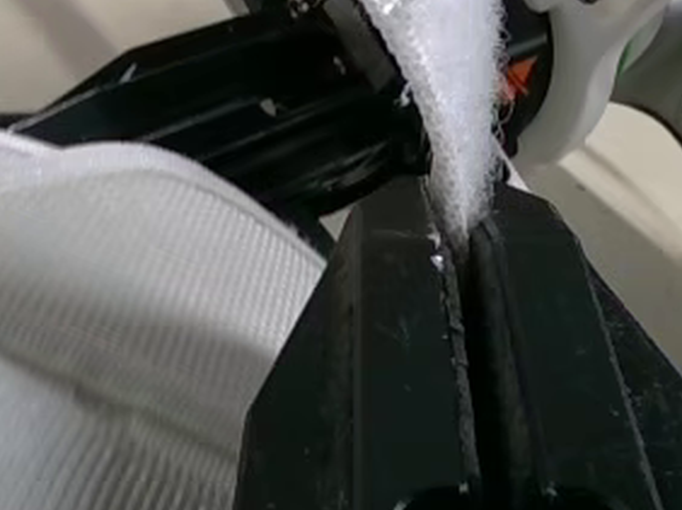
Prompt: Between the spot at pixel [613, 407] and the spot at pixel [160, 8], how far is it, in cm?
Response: 20.0cm

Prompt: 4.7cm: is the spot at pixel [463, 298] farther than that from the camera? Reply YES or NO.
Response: YES

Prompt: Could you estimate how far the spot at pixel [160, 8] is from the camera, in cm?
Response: 23.9cm

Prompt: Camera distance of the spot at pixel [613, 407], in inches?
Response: 2.5in

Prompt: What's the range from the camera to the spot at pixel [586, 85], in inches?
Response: 7.1in

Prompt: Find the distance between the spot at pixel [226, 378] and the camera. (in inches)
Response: 4.1in

